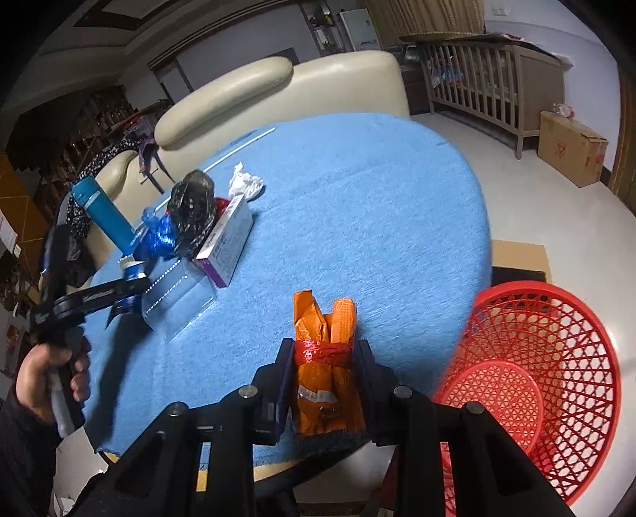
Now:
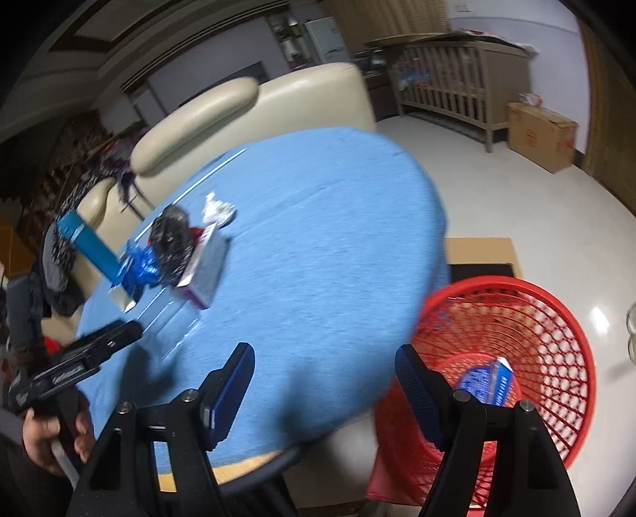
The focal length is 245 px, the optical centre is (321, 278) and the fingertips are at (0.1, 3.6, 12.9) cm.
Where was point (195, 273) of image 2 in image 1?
[216, 246]
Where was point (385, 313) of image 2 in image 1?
[436, 309]
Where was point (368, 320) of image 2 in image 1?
[416, 315]
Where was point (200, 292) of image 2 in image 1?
[220, 267]
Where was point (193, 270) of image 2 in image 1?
[214, 242]
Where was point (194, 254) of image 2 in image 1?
[217, 225]
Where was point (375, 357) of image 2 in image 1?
[423, 358]
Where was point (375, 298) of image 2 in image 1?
[424, 291]
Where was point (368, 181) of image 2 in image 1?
[412, 167]
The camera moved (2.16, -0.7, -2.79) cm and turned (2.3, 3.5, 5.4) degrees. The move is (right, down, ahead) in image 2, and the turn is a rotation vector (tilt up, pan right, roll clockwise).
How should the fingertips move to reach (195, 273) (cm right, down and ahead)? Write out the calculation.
In image 1: (216, 246)
Lens distortion: small
Without the rotation = (216, 246) rotated by (-2.3, -3.5, -5.4) degrees = (196, 266)
Parallax in y = 266 - 273 = -7 px, too small to triangulate
Depth: about 24.4 cm
Right of the camera: about -13.8 cm
Down from the camera: about -0.6 cm
Offset = (right, down, depth) - fingertips = (-13.8, -0.6, 24.4) - (0.1, 3.6, 12.9) = (-13.9, -4.2, 11.5) cm
Is that point where the fingertips would close? no
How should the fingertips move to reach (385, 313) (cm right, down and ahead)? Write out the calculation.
In image 1: (436, 309)
Lens distortion: too large to triangulate
Depth: about 18.7 cm
Right of the camera: about 5.1 cm
Down from the camera: about 2.7 cm
Offset = (right, down, depth) - fingertips = (5.1, 2.7, 18.7) - (0.1, 3.6, 12.9) = (5.0, -0.9, 5.8) cm
Is that point where the fingertips would close? no
